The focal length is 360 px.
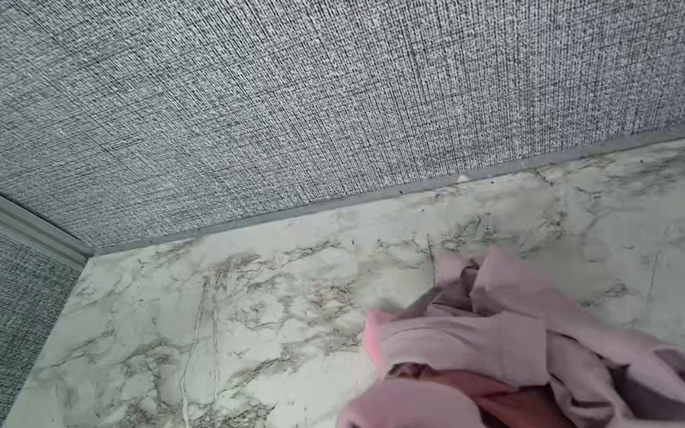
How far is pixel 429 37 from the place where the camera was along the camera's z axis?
0.415 meters

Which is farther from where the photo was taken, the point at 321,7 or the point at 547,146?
the point at 547,146

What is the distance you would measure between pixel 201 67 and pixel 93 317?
485 mm

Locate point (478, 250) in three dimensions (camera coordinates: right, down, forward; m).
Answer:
(0.176, 0.044, 0.447)

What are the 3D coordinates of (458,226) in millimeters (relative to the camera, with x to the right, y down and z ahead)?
(160, 17, 479)

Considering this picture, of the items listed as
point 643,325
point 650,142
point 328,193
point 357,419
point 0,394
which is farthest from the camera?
point 0,394

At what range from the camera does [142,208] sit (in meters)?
0.727

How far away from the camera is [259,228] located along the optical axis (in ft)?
2.118

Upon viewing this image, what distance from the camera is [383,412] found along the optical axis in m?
0.087

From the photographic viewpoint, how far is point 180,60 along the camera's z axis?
0.481m

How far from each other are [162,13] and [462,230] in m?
0.428

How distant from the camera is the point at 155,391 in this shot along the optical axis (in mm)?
546

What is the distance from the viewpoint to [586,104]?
441 millimetres

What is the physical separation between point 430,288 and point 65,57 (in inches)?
20.77

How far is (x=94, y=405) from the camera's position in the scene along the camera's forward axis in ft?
1.900

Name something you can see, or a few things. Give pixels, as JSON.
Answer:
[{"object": "darker rose-red cloth", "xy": [520, 422]}]

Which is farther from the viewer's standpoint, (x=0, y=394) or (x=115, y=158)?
(x=0, y=394)

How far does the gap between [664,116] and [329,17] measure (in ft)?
1.462
